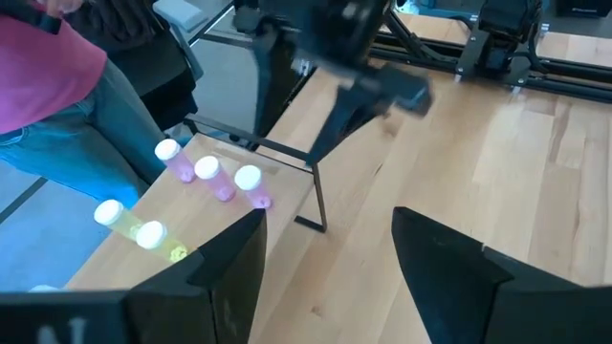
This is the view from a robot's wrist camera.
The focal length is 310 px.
After a 180-degree roll of the camera about its lens axis, is the bottle at pixel (211, 172) pictured to the right or left of the round cap at pixel (109, 210)? Answer: left
If the arms must not cross, with one working from the image's left and the other from its right, which object goes to the right arm, the bottle at pixel (211, 172) or the round cap at pixel (109, 210)? Answer: the bottle
Which edge of the image, left or right, is the white cap at pixel (247, 178) closer to than the gripper is? Answer: left
